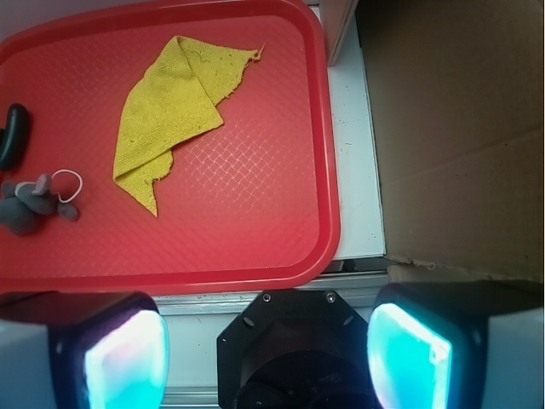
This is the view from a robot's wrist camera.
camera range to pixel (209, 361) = 11.7 inches
